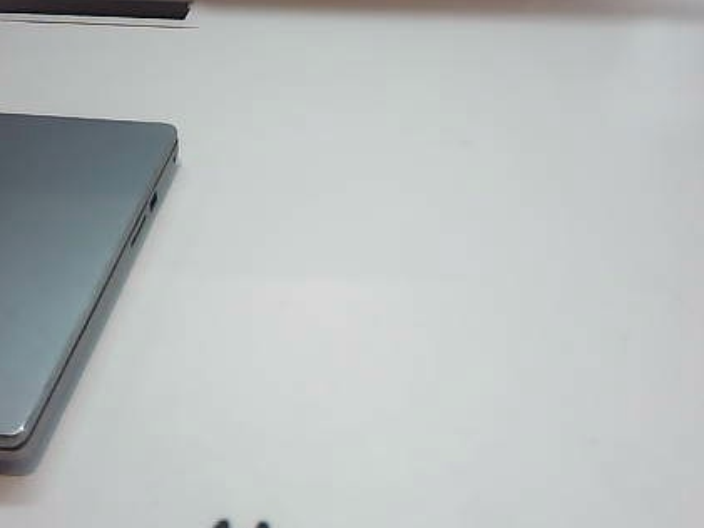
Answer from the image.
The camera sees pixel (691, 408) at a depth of 294 millimeters.
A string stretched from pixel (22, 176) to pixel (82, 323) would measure 121 millimeters.
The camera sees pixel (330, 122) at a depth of 478 millimeters.
